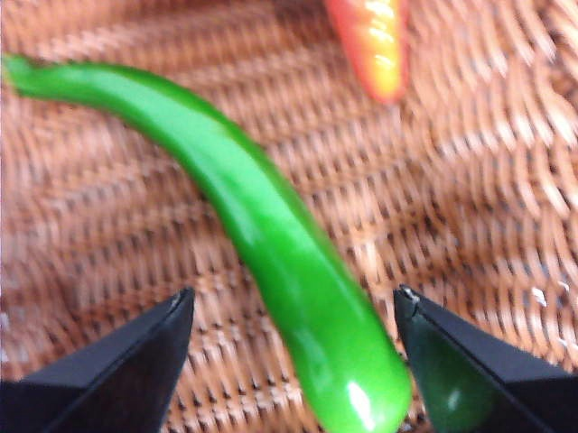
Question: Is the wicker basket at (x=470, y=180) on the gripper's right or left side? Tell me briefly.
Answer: Going by the photo, right.

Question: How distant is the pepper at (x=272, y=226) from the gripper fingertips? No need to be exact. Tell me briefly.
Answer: The gap is 3 cm.

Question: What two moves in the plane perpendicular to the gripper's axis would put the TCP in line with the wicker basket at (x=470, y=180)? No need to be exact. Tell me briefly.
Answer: Move 6 cm right and 4 cm up.

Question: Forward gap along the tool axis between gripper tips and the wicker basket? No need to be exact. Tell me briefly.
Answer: Around 1 cm forward.

